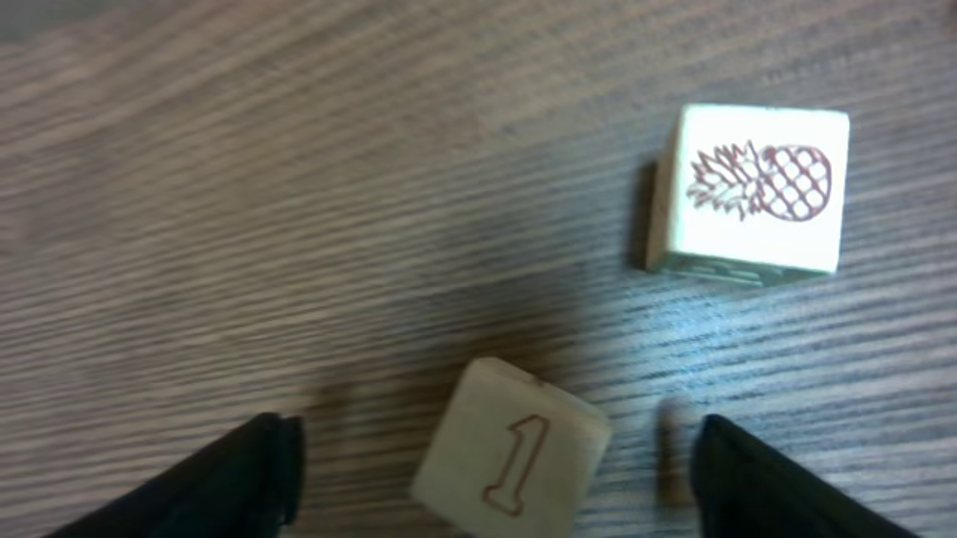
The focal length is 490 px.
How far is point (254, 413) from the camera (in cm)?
14.0
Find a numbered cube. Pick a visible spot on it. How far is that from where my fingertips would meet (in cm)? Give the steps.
Where the fingertips would meet: at (475, 442), depth ~ 9.5 cm
Numbered cube: at (519, 441), depth ~ 9.4 cm
Forward = object depth - fingertip depth = 9.4 - 9.5 = -0.1 cm
Right of the fingertips ~ 0.9 cm
Down from the fingertips ~ -0.1 cm
Distance = sqrt(forward**2 + right**2 + down**2) = sqrt((-0.1)**2 + 0.9**2 + (-0.1)**2) = 0.9 cm
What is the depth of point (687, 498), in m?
0.114
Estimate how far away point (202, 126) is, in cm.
15.8
